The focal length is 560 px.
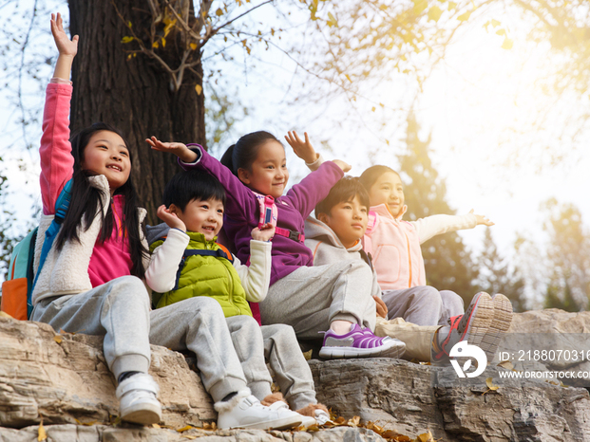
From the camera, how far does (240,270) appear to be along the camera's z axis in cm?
324

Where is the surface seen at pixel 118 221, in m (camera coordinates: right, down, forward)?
(-0.96, 0.00, 3.02)

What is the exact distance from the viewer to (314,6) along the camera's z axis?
4.81 metres

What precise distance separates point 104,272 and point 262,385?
982 mm

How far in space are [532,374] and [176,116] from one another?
3.53m

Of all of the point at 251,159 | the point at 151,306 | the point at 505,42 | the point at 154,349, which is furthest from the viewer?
the point at 505,42

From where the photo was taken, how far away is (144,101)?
15.4ft

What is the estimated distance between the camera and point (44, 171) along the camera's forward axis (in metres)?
2.96

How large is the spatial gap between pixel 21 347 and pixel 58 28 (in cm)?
191

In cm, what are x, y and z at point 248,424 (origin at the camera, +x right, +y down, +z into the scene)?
(-20, 86, 237)

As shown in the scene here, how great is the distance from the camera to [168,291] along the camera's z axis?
295cm

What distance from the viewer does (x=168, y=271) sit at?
279cm

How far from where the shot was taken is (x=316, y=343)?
3.62 m

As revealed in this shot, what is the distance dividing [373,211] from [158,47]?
2.32 m

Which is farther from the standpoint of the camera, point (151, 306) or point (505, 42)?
point (505, 42)

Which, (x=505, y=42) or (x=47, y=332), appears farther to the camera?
(x=505, y=42)

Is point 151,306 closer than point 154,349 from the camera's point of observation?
No

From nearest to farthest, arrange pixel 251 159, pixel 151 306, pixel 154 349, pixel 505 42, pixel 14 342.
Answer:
1. pixel 14 342
2. pixel 154 349
3. pixel 151 306
4. pixel 251 159
5. pixel 505 42

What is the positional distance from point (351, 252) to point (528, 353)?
1.88 meters

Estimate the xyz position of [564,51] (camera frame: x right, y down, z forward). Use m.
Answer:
(3.83, -2.41, 8.08)

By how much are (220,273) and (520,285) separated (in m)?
22.1

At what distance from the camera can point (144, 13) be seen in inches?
190

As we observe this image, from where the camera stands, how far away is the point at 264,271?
3.20 meters
